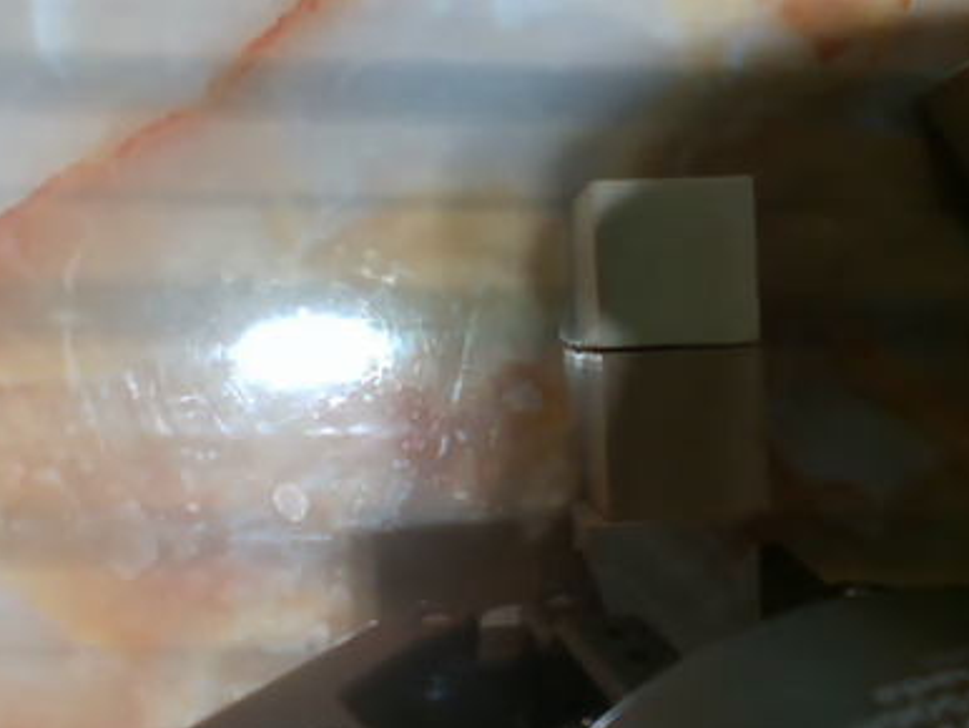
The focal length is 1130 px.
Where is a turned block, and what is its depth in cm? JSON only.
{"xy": [666, 400], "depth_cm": 20.1}
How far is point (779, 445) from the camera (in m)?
0.231
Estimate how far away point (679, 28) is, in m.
0.233
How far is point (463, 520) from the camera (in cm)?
22.8
